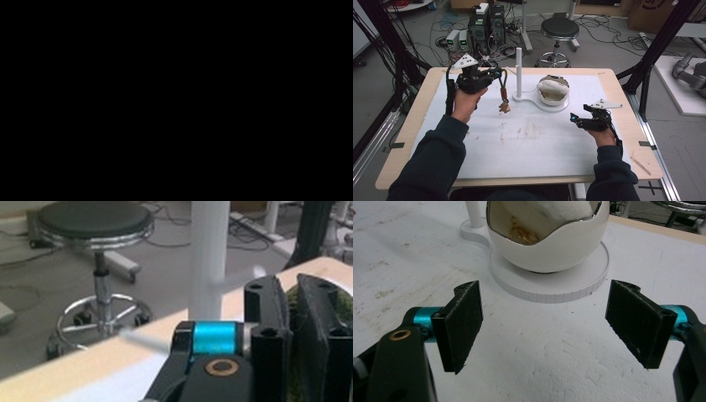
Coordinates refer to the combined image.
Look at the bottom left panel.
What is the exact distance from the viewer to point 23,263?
6.512 ft

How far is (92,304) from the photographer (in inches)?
62.09

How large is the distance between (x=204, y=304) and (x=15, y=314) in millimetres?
1442

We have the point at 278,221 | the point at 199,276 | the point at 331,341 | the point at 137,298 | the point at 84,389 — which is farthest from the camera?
the point at 278,221

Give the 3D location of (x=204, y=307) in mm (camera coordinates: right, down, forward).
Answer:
(17, 4, 219)

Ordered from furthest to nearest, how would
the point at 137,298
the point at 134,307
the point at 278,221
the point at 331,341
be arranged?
the point at 278,221
the point at 137,298
the point at 134,307
the point at 331,341

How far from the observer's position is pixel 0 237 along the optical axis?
2211 millimetres

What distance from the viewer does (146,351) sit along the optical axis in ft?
1.524

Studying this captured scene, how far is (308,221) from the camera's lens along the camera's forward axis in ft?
4.501

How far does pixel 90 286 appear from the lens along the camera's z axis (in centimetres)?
183.0

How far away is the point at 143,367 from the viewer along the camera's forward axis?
43.8cm

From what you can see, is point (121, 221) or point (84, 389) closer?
point (84, 389)

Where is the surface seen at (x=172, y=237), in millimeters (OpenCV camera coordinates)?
(-11, -382, 2330)

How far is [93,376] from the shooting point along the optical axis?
43.5 cm

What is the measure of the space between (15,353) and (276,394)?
1488 millimetres

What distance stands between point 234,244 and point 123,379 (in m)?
1.969

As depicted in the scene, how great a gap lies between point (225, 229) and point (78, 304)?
1407 mm

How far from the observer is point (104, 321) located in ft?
4.573

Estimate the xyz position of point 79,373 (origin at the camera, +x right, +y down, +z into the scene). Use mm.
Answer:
(-101, 77, 440)

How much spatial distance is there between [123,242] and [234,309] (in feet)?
1.978

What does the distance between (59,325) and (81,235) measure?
0.519 metres

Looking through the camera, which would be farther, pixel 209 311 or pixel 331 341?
pixel 209 311
